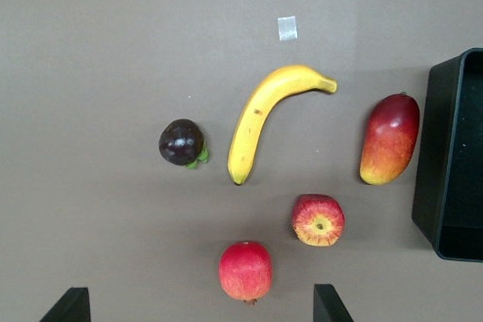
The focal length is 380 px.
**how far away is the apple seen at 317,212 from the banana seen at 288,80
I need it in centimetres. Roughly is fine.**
17 cm.

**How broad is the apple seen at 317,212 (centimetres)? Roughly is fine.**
7 cm.

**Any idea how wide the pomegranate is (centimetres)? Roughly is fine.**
7 cm.

